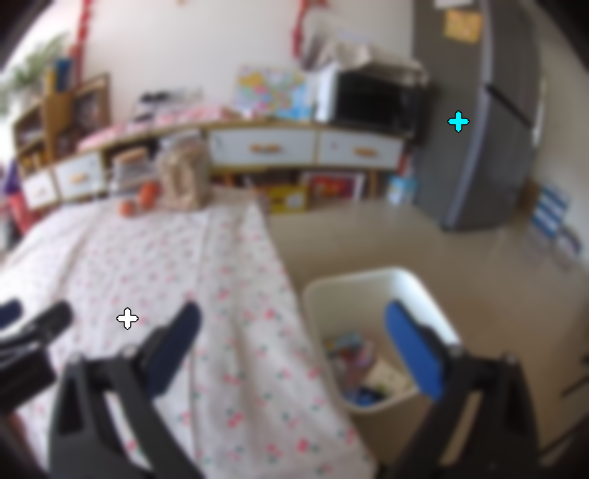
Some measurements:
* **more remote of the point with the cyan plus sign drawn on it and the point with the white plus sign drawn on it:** The point with the cyan plus sign drawn on it.
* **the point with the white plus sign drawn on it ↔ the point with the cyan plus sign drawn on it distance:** 135 cm.
